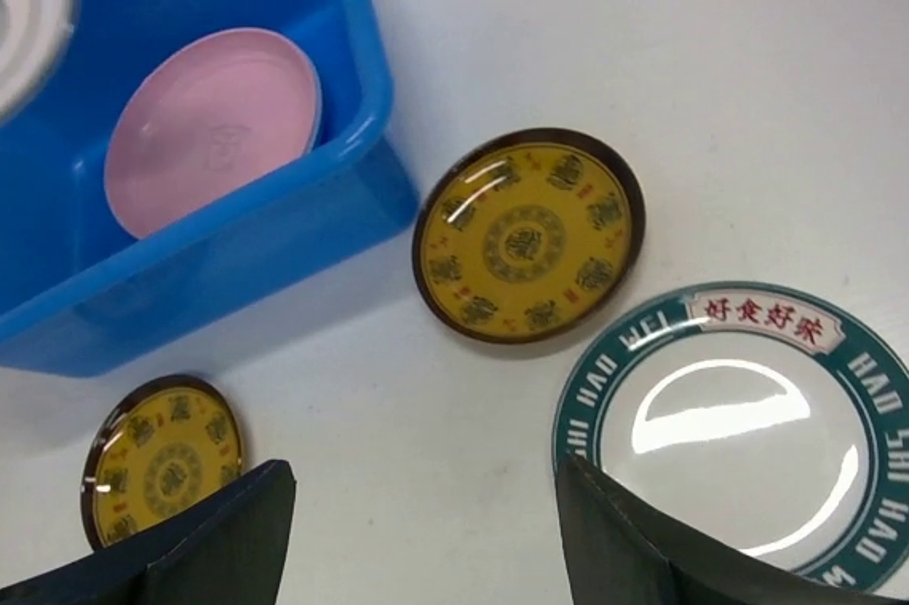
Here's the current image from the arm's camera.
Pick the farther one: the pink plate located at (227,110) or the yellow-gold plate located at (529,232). pink plate
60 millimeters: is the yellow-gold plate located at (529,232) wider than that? yes
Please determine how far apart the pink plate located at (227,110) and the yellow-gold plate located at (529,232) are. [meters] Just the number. 0.291
